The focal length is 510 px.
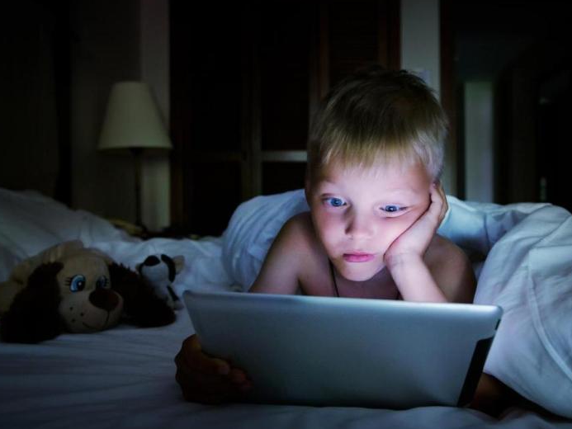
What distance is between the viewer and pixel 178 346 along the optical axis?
0.88 meters

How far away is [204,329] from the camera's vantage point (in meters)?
0.53

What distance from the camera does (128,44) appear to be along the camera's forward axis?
309 centimetres

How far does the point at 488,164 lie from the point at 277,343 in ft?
21.3

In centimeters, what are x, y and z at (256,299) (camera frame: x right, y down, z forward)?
(-3, 8, 47)

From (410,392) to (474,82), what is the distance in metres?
6.72

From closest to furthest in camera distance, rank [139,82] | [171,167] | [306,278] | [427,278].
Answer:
[427,278]
[306,278]
[139,82]
[171,167]

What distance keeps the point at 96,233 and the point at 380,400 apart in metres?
1.41

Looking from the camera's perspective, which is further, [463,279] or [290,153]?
[290,153]

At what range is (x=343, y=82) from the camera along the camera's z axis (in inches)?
31.2

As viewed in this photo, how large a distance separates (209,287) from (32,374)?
0.66 m

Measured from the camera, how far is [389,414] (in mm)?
503

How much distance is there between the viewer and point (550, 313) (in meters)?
0.52

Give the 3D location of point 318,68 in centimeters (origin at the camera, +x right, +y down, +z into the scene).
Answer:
(20, -91, 318)

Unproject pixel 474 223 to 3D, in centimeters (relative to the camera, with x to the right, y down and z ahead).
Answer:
(36, 2, 95)

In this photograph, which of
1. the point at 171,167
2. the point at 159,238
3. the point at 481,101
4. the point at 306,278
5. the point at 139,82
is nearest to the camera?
the point at 306,278

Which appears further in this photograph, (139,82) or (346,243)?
(139,82)

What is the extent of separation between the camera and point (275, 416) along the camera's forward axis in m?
0.51

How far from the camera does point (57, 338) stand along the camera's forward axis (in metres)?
0.93

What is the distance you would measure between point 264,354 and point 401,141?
0.35 m

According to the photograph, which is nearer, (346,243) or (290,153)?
(346,243)

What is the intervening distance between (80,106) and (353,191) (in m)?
2.49

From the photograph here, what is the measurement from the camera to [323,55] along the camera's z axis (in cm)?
317
